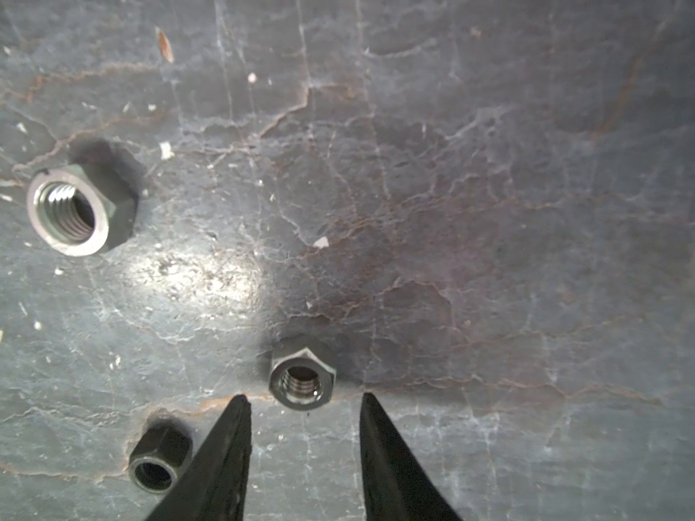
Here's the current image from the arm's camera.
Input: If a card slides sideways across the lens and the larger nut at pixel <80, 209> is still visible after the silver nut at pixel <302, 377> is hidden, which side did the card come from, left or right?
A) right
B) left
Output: A
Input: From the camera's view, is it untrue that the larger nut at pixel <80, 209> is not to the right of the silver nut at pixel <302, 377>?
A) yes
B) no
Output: B
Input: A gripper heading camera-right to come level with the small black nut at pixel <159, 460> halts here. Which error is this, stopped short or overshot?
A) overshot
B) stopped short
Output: A
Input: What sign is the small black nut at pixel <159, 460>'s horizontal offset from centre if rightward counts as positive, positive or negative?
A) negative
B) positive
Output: A
